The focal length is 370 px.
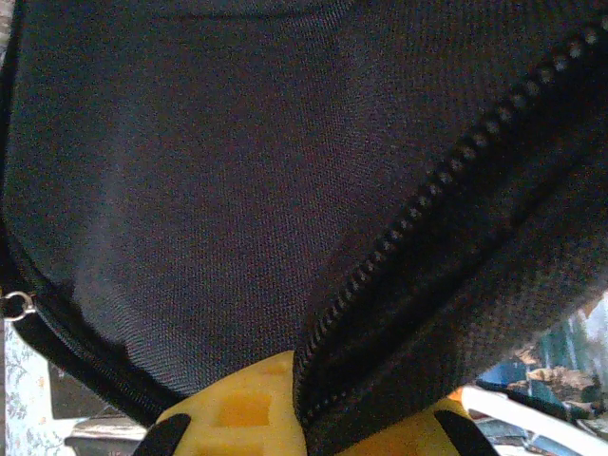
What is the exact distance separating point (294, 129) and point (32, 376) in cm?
53.8

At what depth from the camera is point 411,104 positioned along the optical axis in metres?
0.104

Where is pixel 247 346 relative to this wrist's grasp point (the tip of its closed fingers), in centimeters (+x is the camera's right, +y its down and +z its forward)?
(-2.1, 0.3, 2.9)

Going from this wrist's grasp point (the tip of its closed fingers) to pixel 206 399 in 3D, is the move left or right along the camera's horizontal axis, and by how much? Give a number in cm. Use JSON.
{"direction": "left", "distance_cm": 2.0}

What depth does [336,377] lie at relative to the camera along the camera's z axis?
74mm

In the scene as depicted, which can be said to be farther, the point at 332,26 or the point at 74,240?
the point at 74,240

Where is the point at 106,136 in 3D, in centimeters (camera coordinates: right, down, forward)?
(-10.1, -4.6, 18.6)

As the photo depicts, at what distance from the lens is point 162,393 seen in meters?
0.138

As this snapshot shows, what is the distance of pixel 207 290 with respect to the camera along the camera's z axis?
0.136 m

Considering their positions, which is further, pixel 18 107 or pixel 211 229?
pixel 18 107

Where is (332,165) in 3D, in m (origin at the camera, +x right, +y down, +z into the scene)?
(0.009, -0.021, 0.127)

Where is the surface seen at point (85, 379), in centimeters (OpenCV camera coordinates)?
(-9.6, 6.6, 16.0)

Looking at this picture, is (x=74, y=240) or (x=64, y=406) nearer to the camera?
(x=74, y=240)

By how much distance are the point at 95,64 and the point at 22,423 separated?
53.2 centimetres

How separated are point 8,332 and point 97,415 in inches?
11.75

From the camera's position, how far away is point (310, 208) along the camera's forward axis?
127mm

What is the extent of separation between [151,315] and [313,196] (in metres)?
0.080

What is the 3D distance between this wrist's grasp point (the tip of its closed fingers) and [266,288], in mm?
39

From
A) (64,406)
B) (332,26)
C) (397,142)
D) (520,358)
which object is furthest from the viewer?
(64,406)

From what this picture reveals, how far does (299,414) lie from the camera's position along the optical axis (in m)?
0.063

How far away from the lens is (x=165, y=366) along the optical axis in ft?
0.451

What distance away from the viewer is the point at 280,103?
146 millimetres

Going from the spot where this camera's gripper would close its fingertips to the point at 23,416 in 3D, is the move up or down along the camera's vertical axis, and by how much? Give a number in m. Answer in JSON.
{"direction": "down", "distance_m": 0.215}

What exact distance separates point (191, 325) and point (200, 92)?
10.2cm

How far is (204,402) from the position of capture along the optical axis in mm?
67

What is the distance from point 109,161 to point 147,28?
69mm

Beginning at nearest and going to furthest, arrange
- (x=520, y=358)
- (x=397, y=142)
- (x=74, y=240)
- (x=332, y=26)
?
(x=397, y=142) → (x=332, y=26) → (x=520, y=358) → (x=74, y=240)
